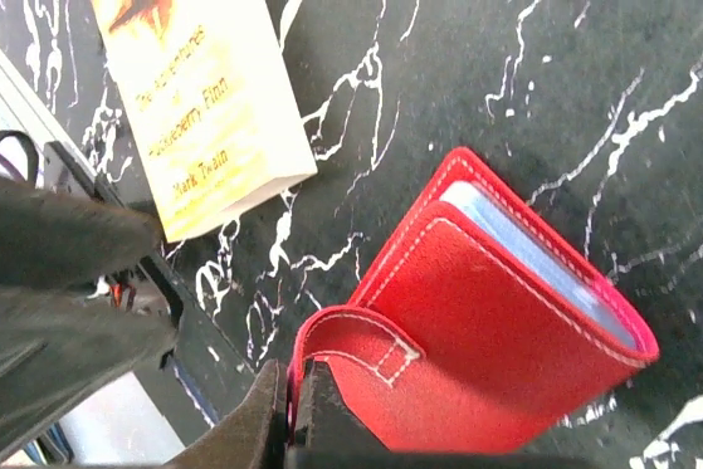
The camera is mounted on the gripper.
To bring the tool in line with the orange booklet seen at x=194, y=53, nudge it left.
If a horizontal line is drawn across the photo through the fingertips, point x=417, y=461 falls below it.
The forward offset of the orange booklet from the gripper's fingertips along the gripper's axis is 14.6 cm.
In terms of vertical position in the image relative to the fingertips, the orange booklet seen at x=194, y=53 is further up.
